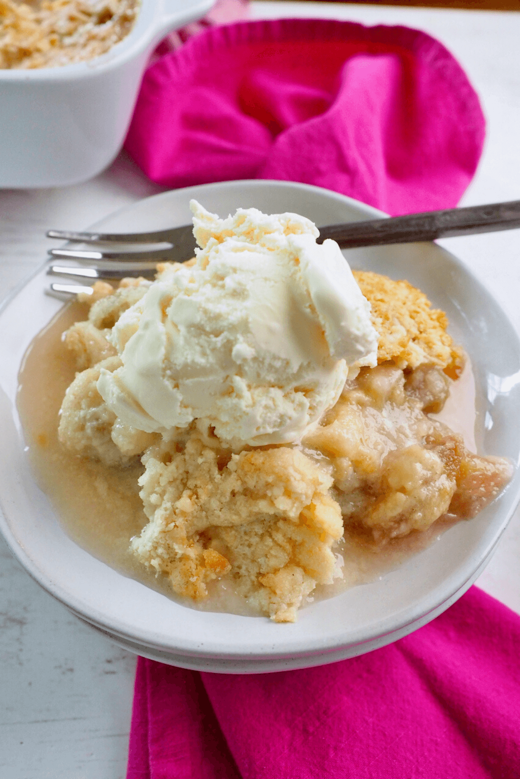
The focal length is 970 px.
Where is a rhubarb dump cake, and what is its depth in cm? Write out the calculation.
Position in the image: (252, 421)
Endpoints: (23, 410), (506, 460)
Size in the image = √((506 - 23)² + (460 - 410)²) = 486 px
Actual size ≈ 14.8 cm
Distance = focal length × actual size / size in the image = 970 × 14.8 / 486 = 29.5 cm
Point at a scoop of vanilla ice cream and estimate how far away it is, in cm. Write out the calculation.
Position in the image: (242, 333)
Endpoints: (109, 406), (350, 272)
Size in the image = √((350 - 109)² + (406 - 272)²) = 276 px
Actual size ≈ 7.8 cm
Distance = focal length × actual size / size in the image = 970 × 7.8 / 276 = 27.4 cm
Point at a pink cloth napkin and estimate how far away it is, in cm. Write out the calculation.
Position in the image: (313, 112)
Endpoints: (138, 100), (484, 124)
Size in the image = √((484 - 138)² + (124 - 100)²) = 347 px
Actual size ≈ 14.9 cm
Distance = focal length × actual size / size in the image = 970 × 14.9 / 347 = 41.7 cm
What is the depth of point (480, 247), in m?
0.40
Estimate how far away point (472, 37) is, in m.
0.48
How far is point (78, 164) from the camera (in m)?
0.38
